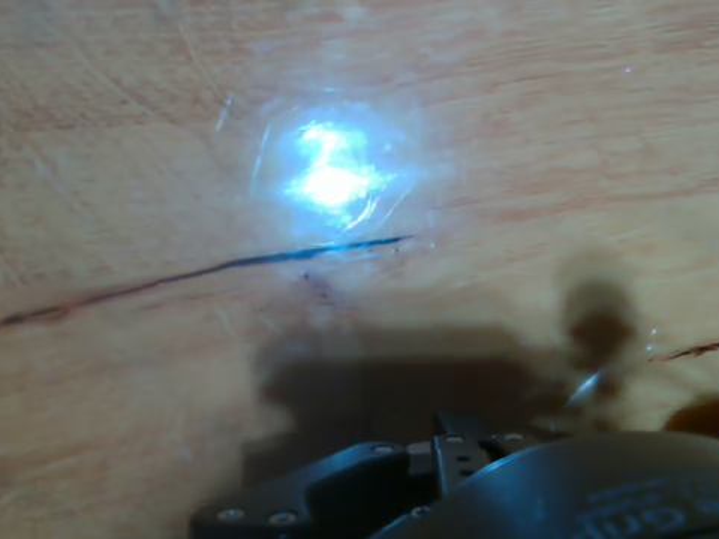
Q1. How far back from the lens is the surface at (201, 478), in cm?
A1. It's 24.5 cm away.

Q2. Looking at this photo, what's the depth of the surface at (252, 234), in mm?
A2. Approximately 245 mm.

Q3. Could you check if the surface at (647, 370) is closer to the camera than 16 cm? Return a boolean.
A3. false

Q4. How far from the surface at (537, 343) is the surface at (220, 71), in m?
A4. It comes to 0.153 m.

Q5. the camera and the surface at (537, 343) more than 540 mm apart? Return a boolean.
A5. false

